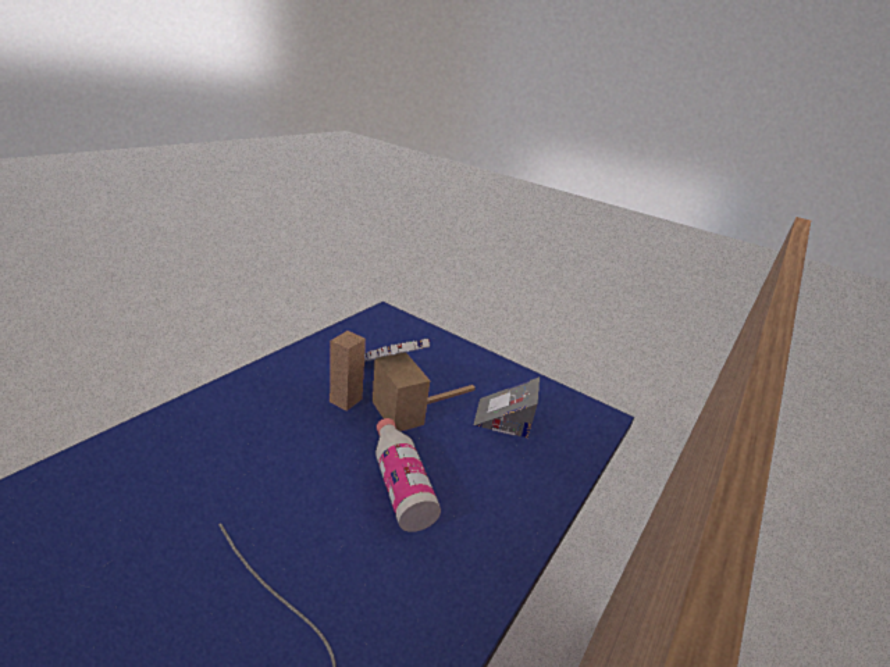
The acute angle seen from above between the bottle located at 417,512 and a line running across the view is 70°.
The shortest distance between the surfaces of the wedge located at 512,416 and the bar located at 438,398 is 2.6 centimeters.
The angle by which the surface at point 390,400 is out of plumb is 1°.
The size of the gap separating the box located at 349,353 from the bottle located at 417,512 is 9.1 centimeters.
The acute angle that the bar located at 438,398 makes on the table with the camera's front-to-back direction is 54°.
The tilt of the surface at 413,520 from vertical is 0°.
